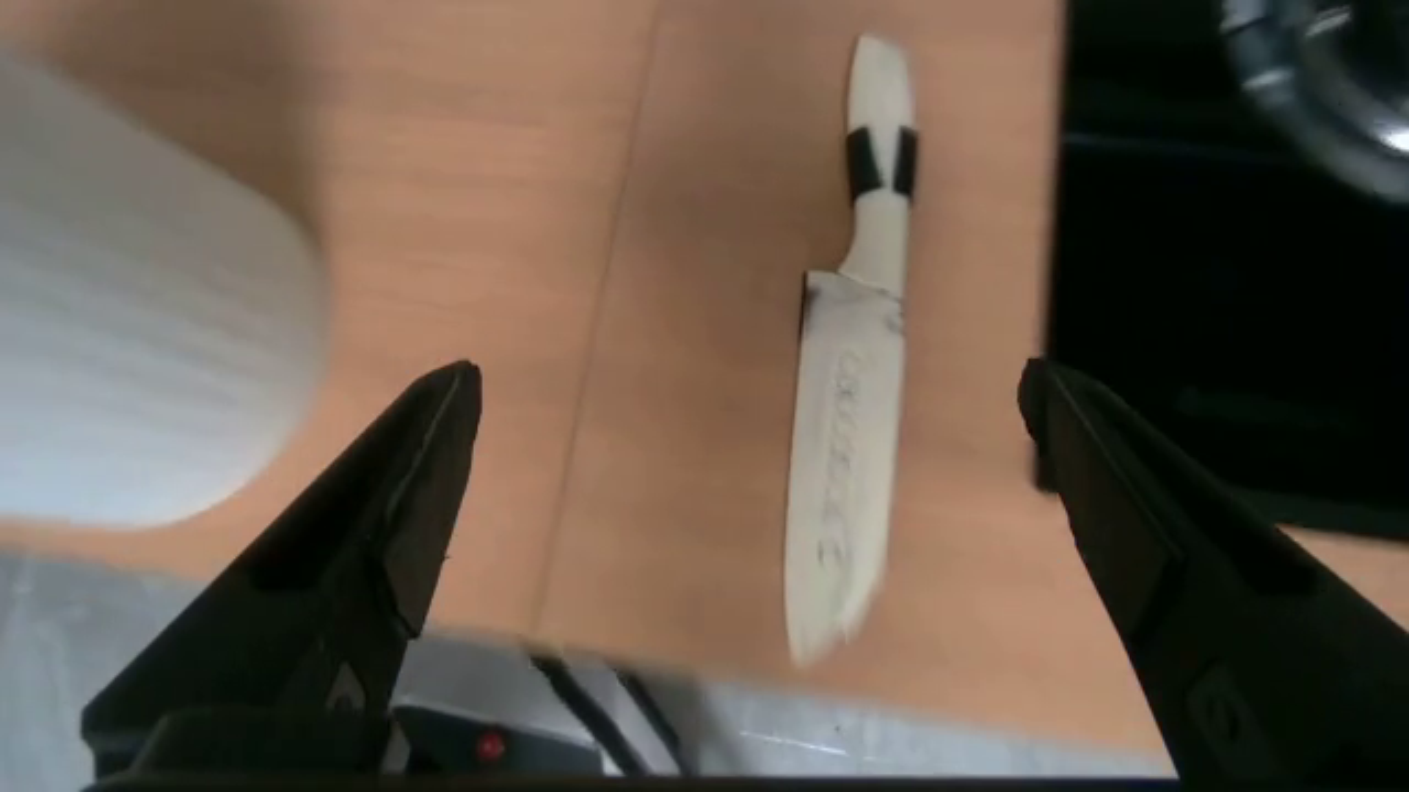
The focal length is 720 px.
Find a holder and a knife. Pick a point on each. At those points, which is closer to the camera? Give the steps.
Holder: at (133, 331), depth: about 24.9 cm
Knife: at (848, 441), depth: about 31.2 cm
Compare the depths: 24.9 < 31.2
Closer to the camera: holder
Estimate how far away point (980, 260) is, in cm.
34.1
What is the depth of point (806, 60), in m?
0.379
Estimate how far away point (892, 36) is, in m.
0.379
